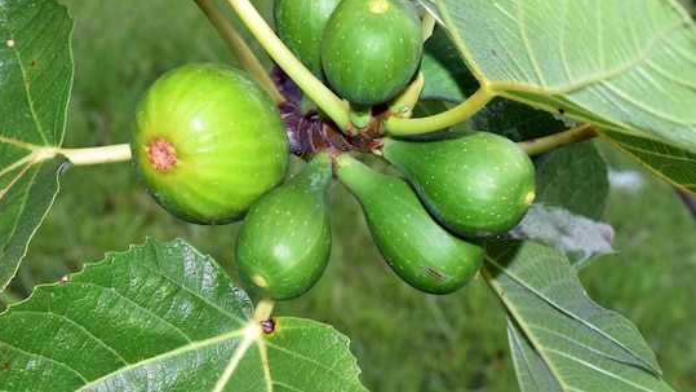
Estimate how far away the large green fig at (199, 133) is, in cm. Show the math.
Opposite edges: (207, 62), (207, 224)
True span ≈ 4.4 cm
Apparent span = 224 - 62 = 162 px
Focal length ≈ 1240 px
Distance from the camera = focal length * true span / apparent span = 1240 * 4.4 / 162 = 33.7 cm
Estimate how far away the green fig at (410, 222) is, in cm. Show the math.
Opposite edges: (335, 162), (472, 280)
True span ≈ 5.0 cm
Apparent span = sqrt((472 - 335)^2 + (280 - 162)^2) = 181 px
Distance from the camera = focal length * true span / apparent span = 1240 * 5.0 / 181 = 34.3 cm
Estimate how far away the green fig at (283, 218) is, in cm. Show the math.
Opposite edges: (301, 169), (299, 297)
True span ≈ 3.5 cm
Apparent span = sqrt((301 - 299)^2 + (297 - 169)^2) = 128 px
Distance from the camera = focal length * true span / apparent span = 1240 * 3.5 / 128 = 33.9 cm
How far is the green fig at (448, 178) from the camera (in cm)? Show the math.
Opposite edges: (383, 158), (530, 158)
True span ≈ 3.9 cm
Apparent span = 530 - 383 = 147 px
Distance from the camera = focal length * true span / apparent span = 1240 * 3.9 / 147 = 32.9 cm
